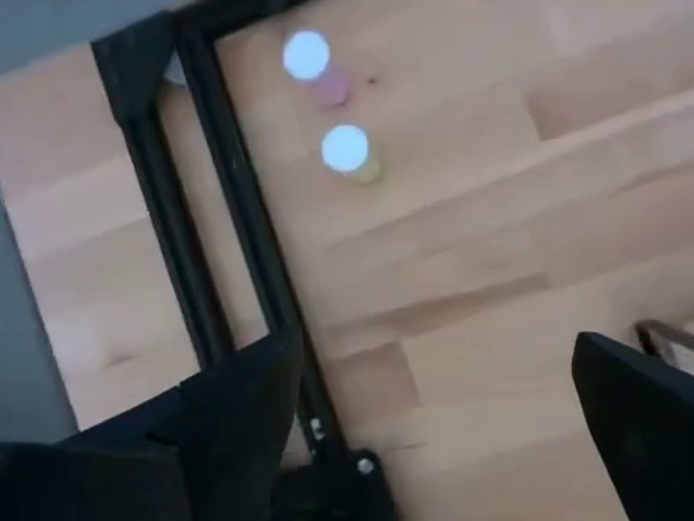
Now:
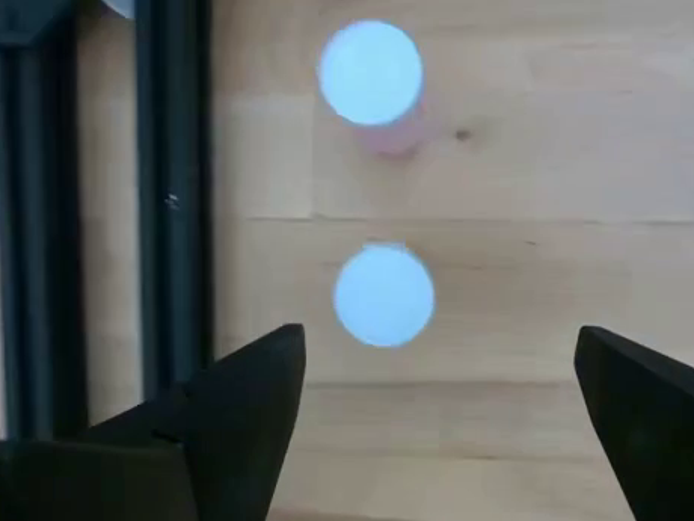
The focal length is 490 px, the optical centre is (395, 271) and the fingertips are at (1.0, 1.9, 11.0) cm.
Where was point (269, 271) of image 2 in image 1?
[296, 190]
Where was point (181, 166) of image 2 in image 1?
[233, 147]
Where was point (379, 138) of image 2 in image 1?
[325, 91]
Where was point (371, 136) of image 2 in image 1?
[321, 92]
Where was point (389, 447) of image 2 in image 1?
[395, 261]
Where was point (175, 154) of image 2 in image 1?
[229, 142]
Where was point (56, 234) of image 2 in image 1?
[182, 212]
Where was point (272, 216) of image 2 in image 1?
[288, 161]
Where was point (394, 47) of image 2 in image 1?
[312, 40]
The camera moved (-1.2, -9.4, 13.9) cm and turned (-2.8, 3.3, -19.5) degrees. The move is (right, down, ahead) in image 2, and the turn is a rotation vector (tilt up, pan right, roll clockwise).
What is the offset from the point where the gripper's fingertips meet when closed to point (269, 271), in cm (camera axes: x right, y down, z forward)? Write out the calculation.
Same point in image 1: (296, 190)
Lens distortion: small
Without the rotation = (296, 190) rotated by (2.8, -3.3, 19.5) degrees = (303, 131)
Parallax in y = 131 - 271 = -140 px
Pixels from centre = 131 - 271 = -140 px
Depth = (focal length * move down - pixels from centre * move ahead) / parallax = (490 * (-9.4) - (-140) * 13.9) / (-140) = (-4606 - (-1946)) / (-140) = -2660 / (-140) = 19.0 cm
Right of the camera = (x - centre x) * depth / focal length = (269 - 395) * 19.0 / 490 = -4.9 cm
Down from the camera = (y - centre y) * depth / focal length = (271 - 271) * 19.0 / 490 = 0.0 cm
Offset = (right, down, depth) - fingertips = (-4.9, 0.0, 19.0) - (1.0, 1.9, 11.0) = (-5.9, -1.9, 8.0) cm
Between the fingers? no
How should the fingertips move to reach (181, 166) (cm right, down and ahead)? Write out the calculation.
Same point in image 1: (233, 147)
Lens distortion: small
Without the rotation = (233, 147) rotated by (2.8, -3.3, 19.5) degrees = (256, 65)
Parallax in y = 65 - 166 = -101 px
Pixels from centre = 65 - 271 = -206 px
Depth = (focal length * move down - pixels from centre * move ahead) / parallax = (490 * (-9.4) - (-206) * 13.9) / (-101) = (-4606 - (-2863.4)) / (-101) = -1742.6 / (-101) = 17.3 cm
Right of the camera = (x - centre x) * depth / focal length = (181 - 395) * 17.3 / 490 = -7.6 cm
Down from the camera = (y - centre y) * depth / focal length = (166 - 271) * 17.3 / 490 = -3.7 cm
Offset = (right, down, depth) - fingertips = (-7.6, -3.7, 17.3) - (1.0, 1.9, 11.0) = (-8.6, -5.6, 6.3) cm
Between the fingers? no
